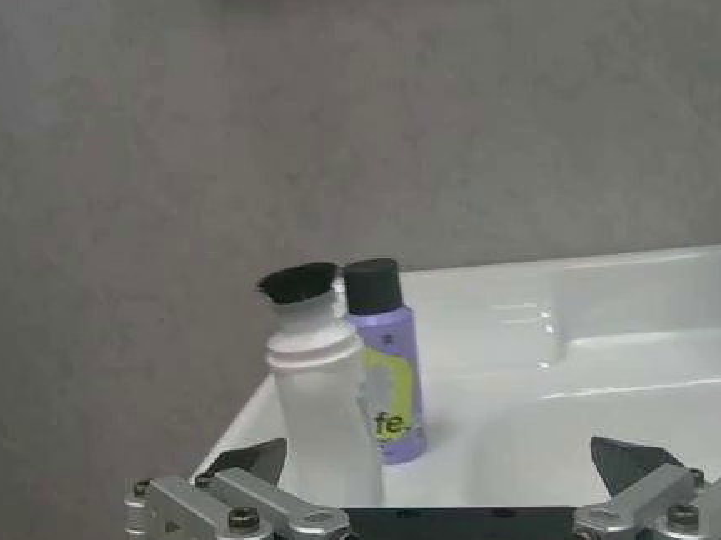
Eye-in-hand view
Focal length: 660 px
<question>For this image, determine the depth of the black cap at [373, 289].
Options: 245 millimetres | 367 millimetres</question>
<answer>367 millimetres</answer>
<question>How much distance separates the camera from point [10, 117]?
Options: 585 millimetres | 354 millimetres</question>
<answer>585 millimetres</answer>
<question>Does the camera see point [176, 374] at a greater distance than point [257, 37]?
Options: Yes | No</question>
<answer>Yes</answer>
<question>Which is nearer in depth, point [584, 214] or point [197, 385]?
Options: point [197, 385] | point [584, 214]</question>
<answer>point [584, 214]</answer>
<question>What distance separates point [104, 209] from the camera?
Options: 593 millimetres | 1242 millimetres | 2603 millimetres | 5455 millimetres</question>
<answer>593 millimetres</answer>
